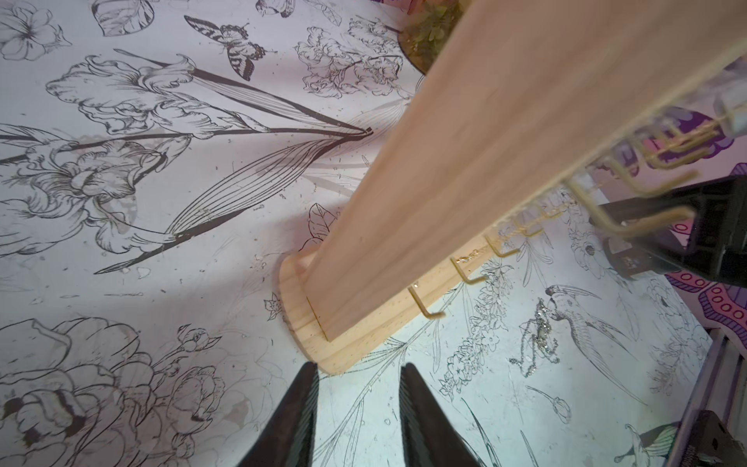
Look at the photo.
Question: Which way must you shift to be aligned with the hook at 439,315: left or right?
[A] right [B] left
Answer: A

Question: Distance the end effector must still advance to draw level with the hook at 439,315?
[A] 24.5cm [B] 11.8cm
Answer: B

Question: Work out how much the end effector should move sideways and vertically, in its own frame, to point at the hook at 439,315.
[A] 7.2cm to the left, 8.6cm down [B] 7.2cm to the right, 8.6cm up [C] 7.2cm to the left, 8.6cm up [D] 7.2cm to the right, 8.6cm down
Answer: D

